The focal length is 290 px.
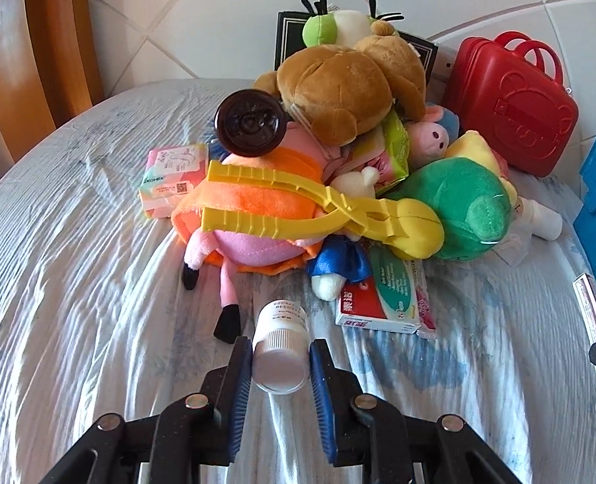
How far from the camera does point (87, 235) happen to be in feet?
0.826

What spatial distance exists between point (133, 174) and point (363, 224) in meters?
0.293

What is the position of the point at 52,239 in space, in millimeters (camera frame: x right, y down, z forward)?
(-274, -11, 241)

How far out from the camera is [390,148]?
24.6cm

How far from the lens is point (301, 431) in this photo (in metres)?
0.163

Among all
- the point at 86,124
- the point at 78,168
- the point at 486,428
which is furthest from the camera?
the point at 86,124

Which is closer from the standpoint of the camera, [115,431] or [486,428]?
[115,431]

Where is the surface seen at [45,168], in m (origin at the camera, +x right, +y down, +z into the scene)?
(-0.410, -0.138, 0.333)

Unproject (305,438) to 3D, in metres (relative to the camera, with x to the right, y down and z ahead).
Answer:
(0.007, 0.129, 0.160)

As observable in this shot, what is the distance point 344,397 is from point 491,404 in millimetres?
208

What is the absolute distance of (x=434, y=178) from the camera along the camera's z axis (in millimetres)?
241

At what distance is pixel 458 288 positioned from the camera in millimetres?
260

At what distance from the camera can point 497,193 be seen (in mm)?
207

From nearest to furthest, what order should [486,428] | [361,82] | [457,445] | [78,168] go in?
[457,445] < [486,428] < [361,82] < [78,168]

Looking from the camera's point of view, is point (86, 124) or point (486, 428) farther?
point (86, 124)

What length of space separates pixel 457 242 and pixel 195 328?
229 mm

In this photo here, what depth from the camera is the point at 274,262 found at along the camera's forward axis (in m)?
0.218

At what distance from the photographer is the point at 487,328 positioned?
23.2 cm

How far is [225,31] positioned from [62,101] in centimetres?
44.2

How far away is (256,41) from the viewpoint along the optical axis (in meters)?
0.516

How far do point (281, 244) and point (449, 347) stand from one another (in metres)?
0.170

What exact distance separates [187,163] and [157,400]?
0.695 ft
